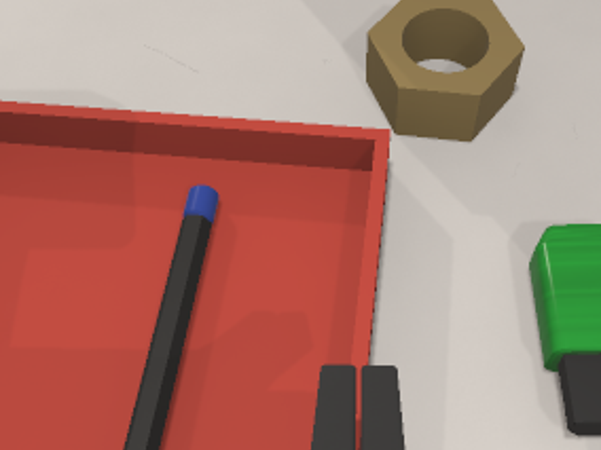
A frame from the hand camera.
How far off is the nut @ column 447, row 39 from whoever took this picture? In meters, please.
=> 0.239 meters
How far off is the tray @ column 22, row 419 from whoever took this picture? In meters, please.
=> 0.189 meters
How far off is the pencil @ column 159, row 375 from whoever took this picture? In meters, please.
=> 0.184 meters
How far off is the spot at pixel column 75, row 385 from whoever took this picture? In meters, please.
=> 0.192 meters
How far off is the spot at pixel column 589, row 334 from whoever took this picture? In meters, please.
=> 0.179 meters
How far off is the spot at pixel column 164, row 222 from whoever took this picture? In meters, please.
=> 0.216 meters
